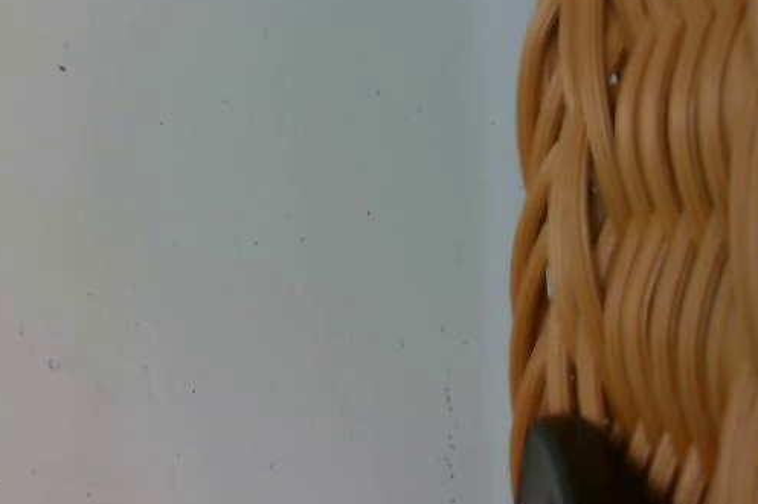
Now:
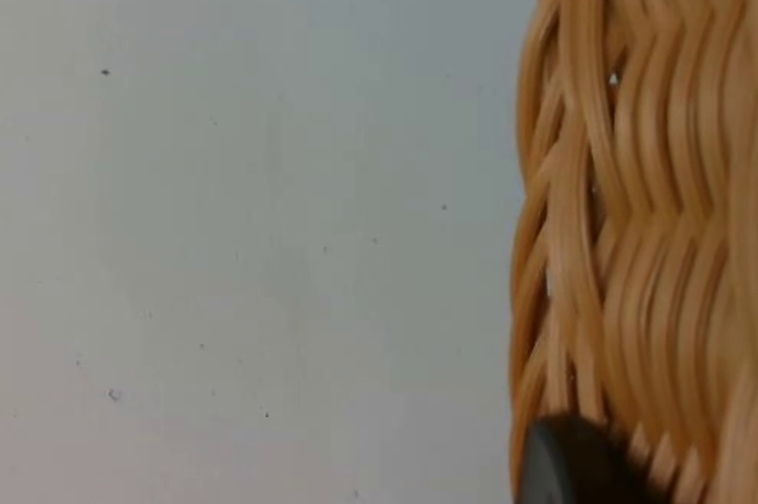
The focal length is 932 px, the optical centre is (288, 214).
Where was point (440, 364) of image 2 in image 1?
[359, 356]
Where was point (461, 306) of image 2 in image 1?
[382, 304]
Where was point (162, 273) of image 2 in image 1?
[107, 256]
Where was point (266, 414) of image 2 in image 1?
[196, 392]
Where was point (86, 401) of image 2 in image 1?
[29, 369]
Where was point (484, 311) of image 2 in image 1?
[403, 310]
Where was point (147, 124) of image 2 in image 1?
[101, 118]
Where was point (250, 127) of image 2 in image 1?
[197, 127]
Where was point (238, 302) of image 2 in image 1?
[177, 287]
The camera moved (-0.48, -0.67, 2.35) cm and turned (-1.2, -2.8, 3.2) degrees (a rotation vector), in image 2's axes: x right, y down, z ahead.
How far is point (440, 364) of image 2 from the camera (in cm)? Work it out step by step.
Match in image 1: (359, 356)
Lens distortion: small
Corrected for the turn = (359, 356) rotated by (1.2, 2.8, -3.2) degrees = (412, 331)
Shift in y = 331 − 364 = -33 px
Pixels from centre = 331 − 214 = 117 px
Depth = (focal length × move down − pixels from centre × move ahead) ÷ shift = (932 × (-0.67) − 117 × 2.35) ÷ (-33) = (-624.44 − 274.95) ÷ (-33) = -899.39 ÷ (-33) = 27.3 cm
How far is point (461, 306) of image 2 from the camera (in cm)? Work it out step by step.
Match in image 1: (382, 304)
Lens distortion: small
Corrected for the turn = (382, 304) rotated by (1.2, 2.8, -3.2) degrees = (432, 278)
Shift in x = 432 − 461 = -29 px
Pixels from centre = 432 − 288 = 144 px
Depth = (focal length × move right − pixels from centre × move ahead) ÷ shift = (932 × (-0.48) − 144 × 2.35) ÷ (-29) = (-447.36 − 338.4) ÷ (-29) = -785.76 ÷ (-29) = 27.1 cm
